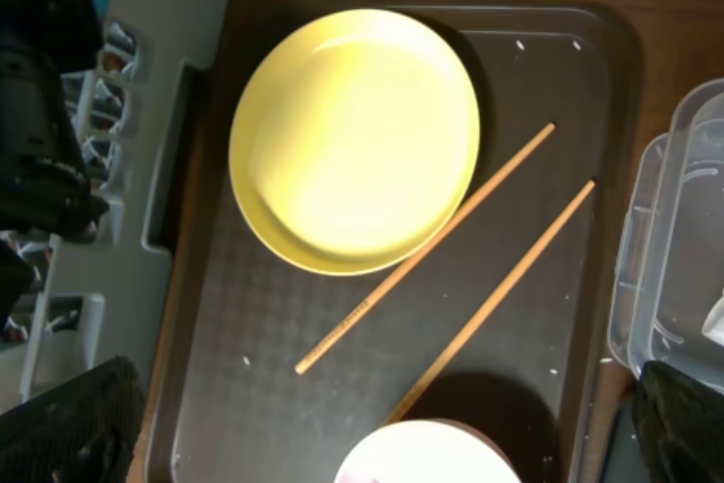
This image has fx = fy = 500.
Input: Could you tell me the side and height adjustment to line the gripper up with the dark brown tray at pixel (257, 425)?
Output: Left by 4 in, down by 9 in
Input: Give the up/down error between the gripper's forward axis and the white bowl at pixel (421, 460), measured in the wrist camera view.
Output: Down by 8 in
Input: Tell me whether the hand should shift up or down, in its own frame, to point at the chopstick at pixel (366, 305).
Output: Down
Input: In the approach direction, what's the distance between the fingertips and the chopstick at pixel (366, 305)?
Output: 9 in
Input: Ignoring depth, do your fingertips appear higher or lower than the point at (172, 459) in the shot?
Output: Higher
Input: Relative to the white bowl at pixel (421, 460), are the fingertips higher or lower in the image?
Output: Higher
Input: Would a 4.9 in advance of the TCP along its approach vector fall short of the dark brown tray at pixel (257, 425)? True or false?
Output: True
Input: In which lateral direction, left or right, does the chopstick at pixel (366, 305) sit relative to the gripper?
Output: Left
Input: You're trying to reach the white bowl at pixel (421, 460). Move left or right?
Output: Right
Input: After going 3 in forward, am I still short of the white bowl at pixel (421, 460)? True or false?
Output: True
